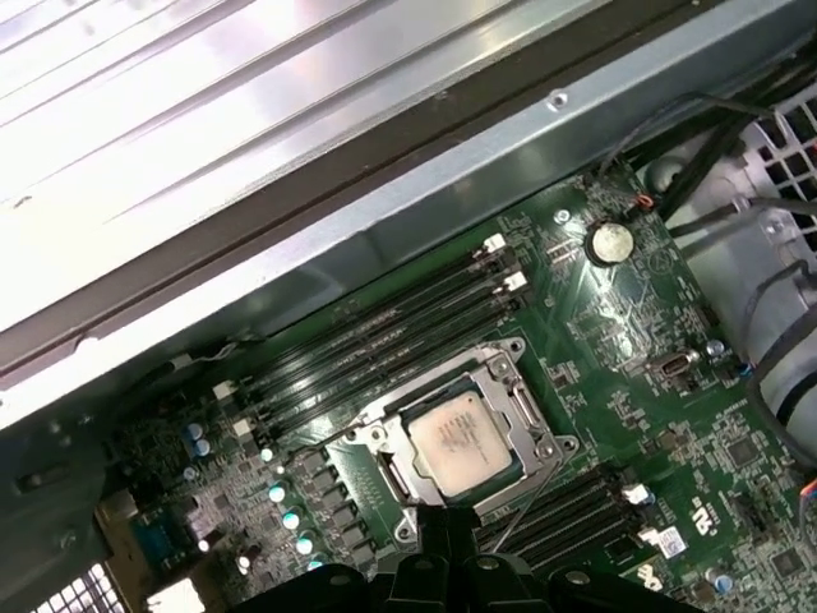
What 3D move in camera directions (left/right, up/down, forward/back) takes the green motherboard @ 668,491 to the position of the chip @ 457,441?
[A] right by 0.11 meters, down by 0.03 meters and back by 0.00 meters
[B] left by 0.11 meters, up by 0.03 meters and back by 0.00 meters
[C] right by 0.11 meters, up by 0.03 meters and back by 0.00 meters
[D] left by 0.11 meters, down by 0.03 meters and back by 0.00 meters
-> B
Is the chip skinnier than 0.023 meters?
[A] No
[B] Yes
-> A
